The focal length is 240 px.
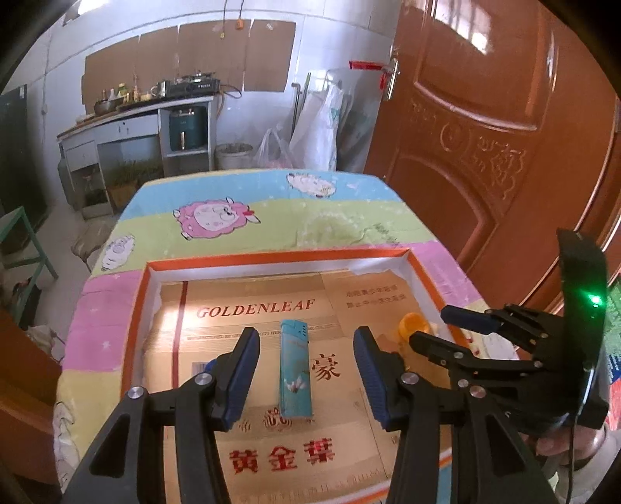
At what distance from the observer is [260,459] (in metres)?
0.129

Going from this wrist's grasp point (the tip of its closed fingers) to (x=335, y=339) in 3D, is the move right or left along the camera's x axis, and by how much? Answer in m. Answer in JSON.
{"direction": "right", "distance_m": 0.025}

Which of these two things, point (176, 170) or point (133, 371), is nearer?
point (133, 371)

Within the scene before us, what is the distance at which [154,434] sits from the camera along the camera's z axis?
5.5 cm

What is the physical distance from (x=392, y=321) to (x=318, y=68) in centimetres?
207.0

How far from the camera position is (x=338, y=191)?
43.7 cm

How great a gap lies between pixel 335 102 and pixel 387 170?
1.976 ft

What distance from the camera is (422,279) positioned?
253 millimetres

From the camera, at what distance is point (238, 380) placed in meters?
0.081

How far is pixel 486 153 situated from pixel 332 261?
1.753ft

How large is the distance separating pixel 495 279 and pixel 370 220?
0.396 m

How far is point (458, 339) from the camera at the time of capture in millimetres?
197

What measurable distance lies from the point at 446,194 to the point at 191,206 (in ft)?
2.158

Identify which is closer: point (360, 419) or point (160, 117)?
point (360, 419)

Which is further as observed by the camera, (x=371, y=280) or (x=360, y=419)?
(x=371, y=280)

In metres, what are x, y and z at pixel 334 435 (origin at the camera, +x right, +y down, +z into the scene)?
(0.020, 0.126, 0.149)

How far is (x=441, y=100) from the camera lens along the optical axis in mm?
498

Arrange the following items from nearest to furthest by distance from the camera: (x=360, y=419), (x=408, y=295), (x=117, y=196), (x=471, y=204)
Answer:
(x=360, y=419) → (x=408, y=295) → (x=471, y=204) → (x=117, y=196)

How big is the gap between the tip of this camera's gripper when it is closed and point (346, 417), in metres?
0.091

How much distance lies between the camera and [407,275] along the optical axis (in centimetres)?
27.3

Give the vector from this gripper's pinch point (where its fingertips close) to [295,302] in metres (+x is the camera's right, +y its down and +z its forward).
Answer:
(-0.012, -0.003, 0.103)

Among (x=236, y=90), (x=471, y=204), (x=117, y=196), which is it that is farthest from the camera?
(x=236, y=90)

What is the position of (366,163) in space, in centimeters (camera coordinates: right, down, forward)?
(26.0, -48.1, 96.8)

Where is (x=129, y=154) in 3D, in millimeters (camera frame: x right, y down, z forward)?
(-1361, -889, 1273)

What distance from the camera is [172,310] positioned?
203 millimetres

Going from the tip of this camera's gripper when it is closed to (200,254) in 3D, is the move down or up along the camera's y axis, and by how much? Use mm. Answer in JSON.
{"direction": "up", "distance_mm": 55}

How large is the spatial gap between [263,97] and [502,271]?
1.890m
